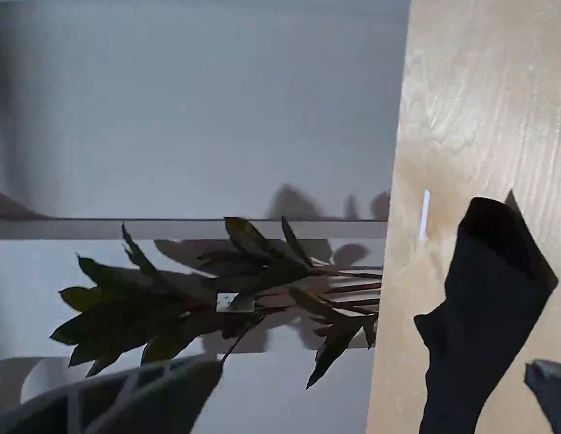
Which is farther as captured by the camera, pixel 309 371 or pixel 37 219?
pixel 309 371

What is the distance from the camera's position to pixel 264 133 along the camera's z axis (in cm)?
181.1

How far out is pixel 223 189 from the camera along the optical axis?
6.180ft

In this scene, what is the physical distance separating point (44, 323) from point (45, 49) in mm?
986

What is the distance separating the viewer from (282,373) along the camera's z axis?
7.019 ft

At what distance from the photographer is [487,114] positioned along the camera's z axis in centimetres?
26.4

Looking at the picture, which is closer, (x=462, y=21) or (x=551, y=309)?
(x=551, y=309)

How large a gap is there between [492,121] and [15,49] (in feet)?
6.070

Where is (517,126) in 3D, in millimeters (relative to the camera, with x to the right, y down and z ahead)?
(123, -49, 231)

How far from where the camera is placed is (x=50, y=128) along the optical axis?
1.779 m

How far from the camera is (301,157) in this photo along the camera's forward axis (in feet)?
6.062

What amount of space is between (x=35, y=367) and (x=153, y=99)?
1285 millimetres

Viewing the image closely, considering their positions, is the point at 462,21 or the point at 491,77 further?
the point at 462,21

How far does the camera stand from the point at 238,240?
1.674m

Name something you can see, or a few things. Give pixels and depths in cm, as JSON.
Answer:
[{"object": "black sock", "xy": [476, 337], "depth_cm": 26.5}]

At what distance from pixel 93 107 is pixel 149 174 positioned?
30.5 centimetres

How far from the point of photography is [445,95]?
328 mm

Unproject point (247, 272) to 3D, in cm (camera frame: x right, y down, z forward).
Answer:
(-12.5, 19.4, 168.3)
